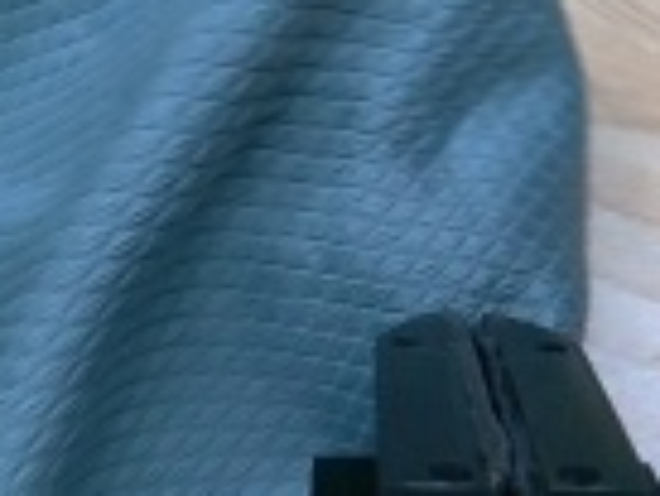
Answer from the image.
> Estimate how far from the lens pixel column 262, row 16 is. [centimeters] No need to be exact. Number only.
11
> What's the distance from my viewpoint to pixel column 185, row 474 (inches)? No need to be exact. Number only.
4
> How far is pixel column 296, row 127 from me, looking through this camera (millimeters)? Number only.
114
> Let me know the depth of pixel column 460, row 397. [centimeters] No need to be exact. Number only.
9
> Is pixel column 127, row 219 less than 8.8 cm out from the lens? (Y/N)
N
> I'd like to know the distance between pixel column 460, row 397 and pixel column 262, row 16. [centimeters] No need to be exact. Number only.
4
